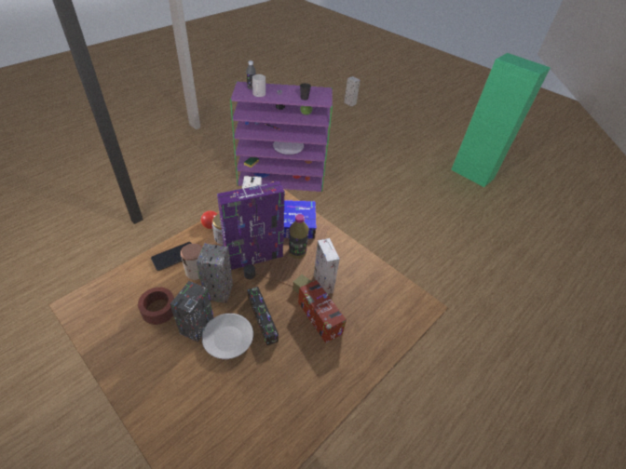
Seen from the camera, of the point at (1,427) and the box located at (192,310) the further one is the point at (1,427).
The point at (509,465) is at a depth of 188 cm.
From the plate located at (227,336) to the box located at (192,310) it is 18 cm.
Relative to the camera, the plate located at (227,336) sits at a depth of 120 cm.
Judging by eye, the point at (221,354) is 115 cm from the camera.
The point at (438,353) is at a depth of 225 cm.
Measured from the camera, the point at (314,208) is 154 cm away.
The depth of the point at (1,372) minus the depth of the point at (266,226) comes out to 67 cm.
